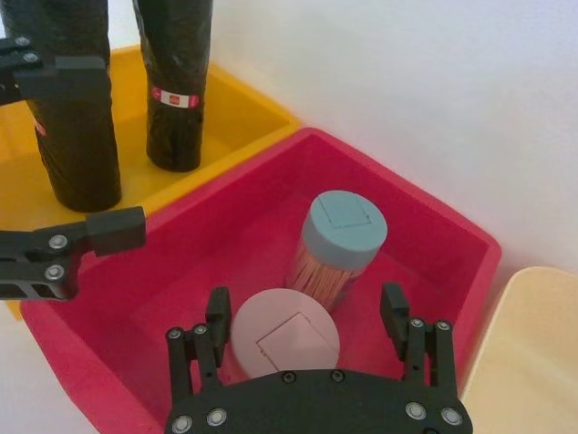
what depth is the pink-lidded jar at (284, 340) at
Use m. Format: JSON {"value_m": 0.154}
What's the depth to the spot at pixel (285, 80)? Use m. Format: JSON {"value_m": 0.299}
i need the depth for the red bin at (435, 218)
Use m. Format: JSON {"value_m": 0.263}
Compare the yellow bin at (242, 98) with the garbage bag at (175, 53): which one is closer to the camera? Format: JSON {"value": "garbage bag"}
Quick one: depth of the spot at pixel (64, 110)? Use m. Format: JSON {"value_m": 0.203}
